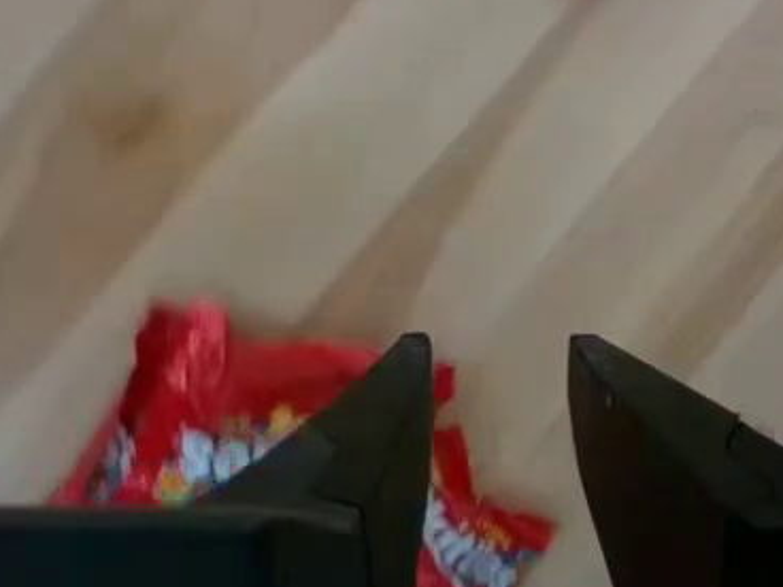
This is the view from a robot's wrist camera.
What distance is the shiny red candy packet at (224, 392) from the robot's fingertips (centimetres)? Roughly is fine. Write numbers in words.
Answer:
nine centimetres
